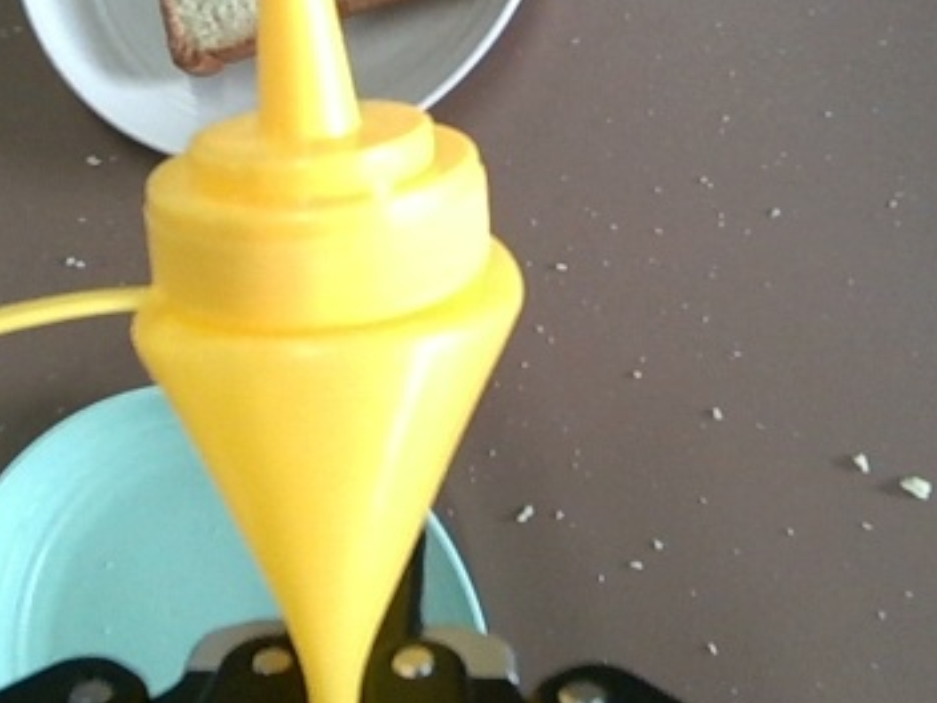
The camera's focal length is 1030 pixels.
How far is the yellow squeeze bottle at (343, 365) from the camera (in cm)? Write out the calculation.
Actual size ≈ 3.9 cm
Endpoints: (144, 303), (474, 406)
Size in pixels = sqrt((474 - 144)^2 + (406 - 303)^2) = 346 px
Depth = focal length * actual size / size in pixels = 1030 * 3.9 / 346 = 11.6 cm
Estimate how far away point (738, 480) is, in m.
0.330
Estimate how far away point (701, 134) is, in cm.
34.2
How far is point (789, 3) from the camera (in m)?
0.340
